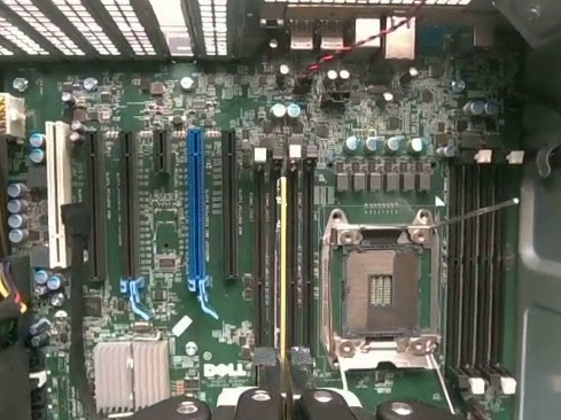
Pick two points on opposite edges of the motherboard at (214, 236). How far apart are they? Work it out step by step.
Physical span ~ 32.1 cm
Opposite edges: (14, 243), (517, 227)
Span in pixels = sqrt((517 - 14)**2 + (243 - 227)**2) = 503 px
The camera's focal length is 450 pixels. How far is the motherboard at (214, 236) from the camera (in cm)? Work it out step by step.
Distance = focal length * physical span / span in pixels = 450 * 32.1 / 503 = 28.7 cm
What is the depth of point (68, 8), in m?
0.20
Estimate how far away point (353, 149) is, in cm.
28.1
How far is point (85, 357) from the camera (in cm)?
28.5
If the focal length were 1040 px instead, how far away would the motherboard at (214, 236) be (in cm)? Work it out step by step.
Distance = focal length * physical span / span in pixels = 1040 * 32.1 / 503 = 66.4 cm
